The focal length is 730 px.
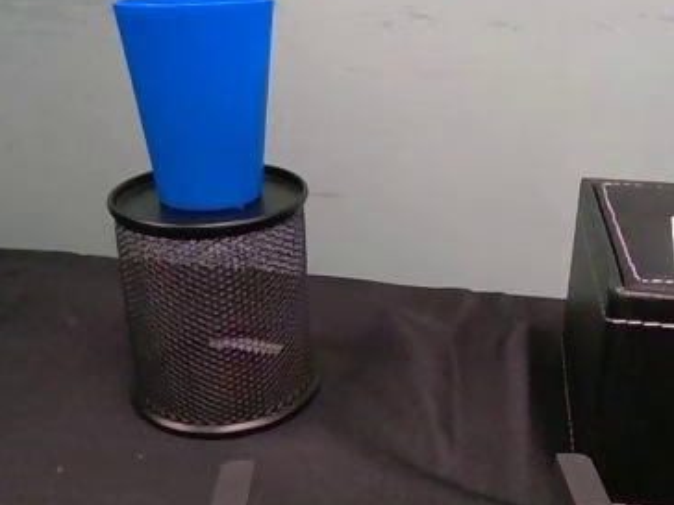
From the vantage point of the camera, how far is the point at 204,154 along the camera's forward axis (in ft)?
0.94

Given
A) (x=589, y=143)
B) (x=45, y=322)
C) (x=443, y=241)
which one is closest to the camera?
(x=45, y=322)

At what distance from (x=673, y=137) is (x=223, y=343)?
0.55 meters

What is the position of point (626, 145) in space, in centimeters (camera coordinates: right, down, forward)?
(27.8, -10.3, 69.1)

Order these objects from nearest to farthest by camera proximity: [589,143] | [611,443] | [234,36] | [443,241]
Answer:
[611,443], [234,36], [589,143], [443,241]

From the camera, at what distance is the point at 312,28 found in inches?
27.86

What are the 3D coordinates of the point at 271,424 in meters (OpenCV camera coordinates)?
(-0.028, 0.075, 0.317)

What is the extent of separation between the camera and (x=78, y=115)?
0.80 meters

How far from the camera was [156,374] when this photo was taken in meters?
0.31

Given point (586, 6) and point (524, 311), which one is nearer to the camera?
point (524, 311)

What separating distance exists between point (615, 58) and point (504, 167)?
0.14 meters

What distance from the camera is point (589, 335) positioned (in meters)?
0.27

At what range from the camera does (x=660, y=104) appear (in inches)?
26.39

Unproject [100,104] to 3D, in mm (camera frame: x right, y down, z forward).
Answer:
(-253, -160, 785)

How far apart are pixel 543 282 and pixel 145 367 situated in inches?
21.26

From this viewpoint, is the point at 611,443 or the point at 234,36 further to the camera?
the point at 234,36

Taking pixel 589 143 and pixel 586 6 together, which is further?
pixel 589 143

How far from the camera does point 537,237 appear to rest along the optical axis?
74.7cm

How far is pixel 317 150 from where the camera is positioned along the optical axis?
2.480ft

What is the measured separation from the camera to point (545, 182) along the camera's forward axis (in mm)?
722

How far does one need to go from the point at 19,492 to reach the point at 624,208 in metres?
0.27

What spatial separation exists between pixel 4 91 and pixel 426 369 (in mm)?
646

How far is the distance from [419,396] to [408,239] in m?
0.45
